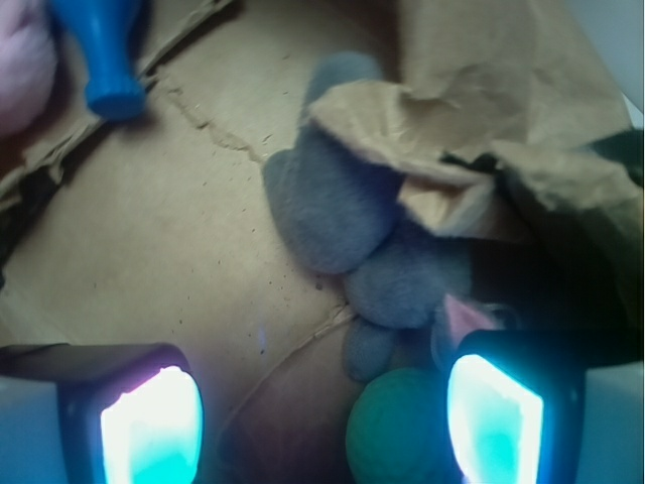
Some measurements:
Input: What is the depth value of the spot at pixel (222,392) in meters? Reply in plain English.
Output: The scene depth at the spot at pixel (222,392) is 0.114 metres.
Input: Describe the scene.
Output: A wrist camera looks down into what seems to be a worn cardboard box, with two glowing gripper fingers at the bottom corners. A grey plush toy lies in the middle, partly covered by crumpled brown paper, with a round green object below it. A blue plastic object and something pink and fuzzy are at the top left.
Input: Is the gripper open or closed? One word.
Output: Open
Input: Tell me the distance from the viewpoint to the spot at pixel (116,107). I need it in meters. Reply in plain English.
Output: The spot at pixel (116,107) is at a depth of 0.101 metres.
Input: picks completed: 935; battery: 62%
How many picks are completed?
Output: 935 picks have been completed.
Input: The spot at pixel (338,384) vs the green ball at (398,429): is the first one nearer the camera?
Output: no
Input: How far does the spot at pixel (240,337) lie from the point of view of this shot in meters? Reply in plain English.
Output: The estimated depth of the spot at pixel (240,337) from the camera is 0.116 metres.
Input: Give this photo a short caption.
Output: Gripper above a grey plush toy and brown paper
